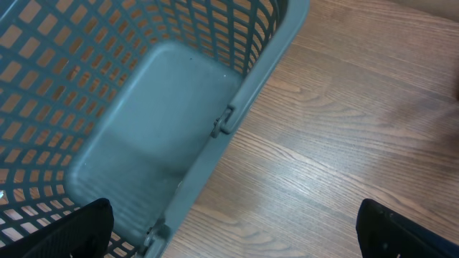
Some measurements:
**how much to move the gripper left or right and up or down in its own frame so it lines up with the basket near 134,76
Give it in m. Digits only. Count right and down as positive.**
[-0.193, 0.036]

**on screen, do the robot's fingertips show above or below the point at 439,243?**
above

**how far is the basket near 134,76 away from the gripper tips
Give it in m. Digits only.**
0.441

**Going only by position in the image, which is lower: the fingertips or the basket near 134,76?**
the fingertips

